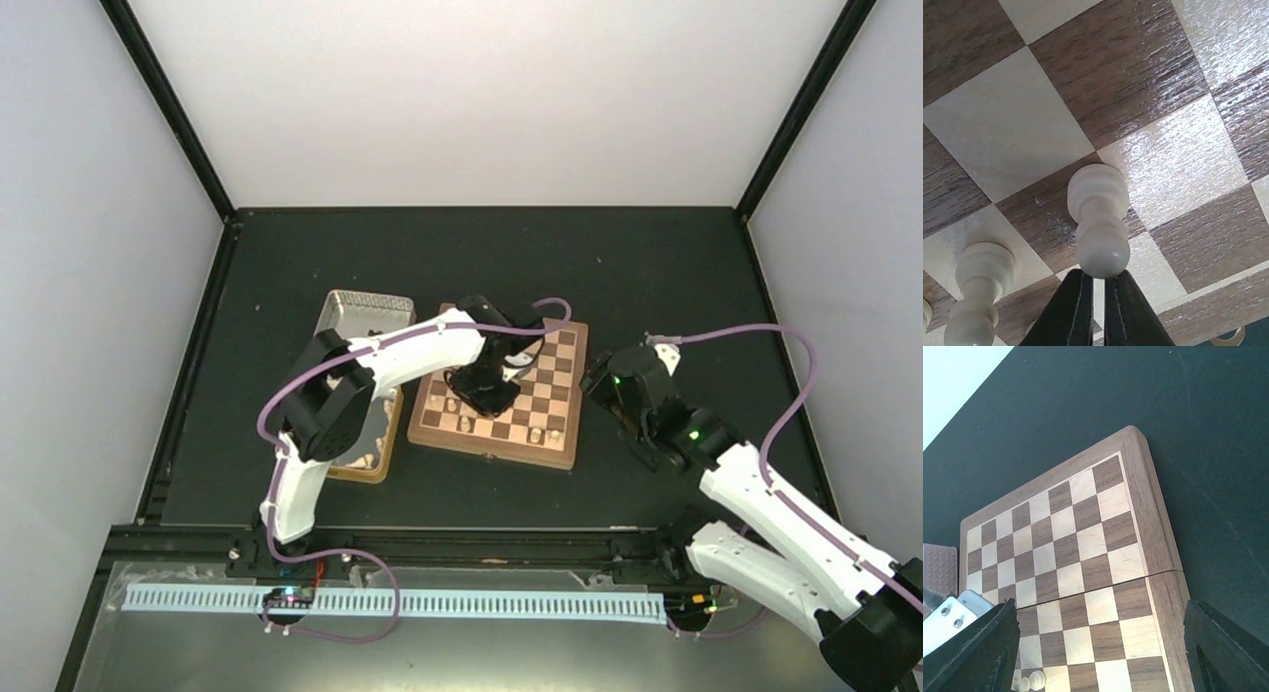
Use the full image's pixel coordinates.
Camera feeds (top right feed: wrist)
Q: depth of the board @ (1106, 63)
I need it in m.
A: 0.084 metres
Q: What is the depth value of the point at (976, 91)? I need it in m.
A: 0.086 metres
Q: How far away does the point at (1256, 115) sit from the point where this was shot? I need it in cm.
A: 9.3 centimetres
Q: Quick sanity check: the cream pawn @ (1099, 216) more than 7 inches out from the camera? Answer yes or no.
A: No
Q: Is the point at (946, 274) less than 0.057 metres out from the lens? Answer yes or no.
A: No
